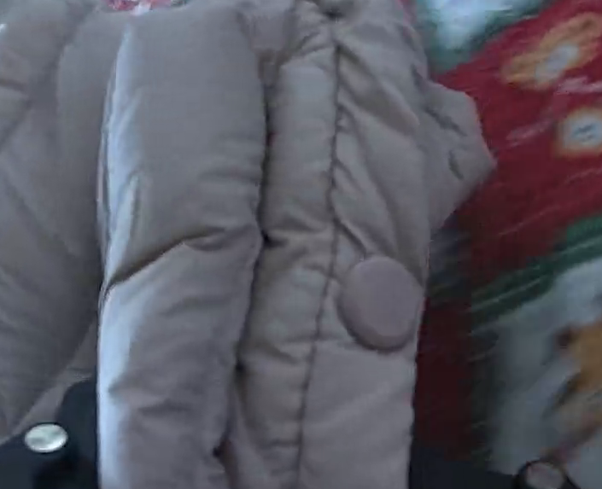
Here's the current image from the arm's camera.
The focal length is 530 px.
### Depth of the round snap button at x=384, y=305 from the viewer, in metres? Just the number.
0.074

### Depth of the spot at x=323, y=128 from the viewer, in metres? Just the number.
0.081

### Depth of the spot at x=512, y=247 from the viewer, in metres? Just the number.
0.143

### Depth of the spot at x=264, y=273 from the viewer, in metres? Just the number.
0.078

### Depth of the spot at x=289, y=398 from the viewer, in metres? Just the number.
0.070

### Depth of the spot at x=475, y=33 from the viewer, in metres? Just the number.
0.188

